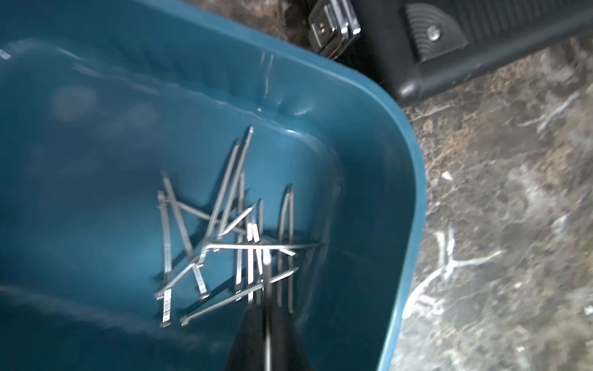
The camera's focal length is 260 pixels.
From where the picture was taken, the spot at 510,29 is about 133mm away.
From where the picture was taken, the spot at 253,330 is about 81mm away.
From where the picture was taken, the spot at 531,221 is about 218mm away.
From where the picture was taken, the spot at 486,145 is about 207mm away.
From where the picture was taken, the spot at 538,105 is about 216mm away.
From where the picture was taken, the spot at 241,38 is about 98mm away.
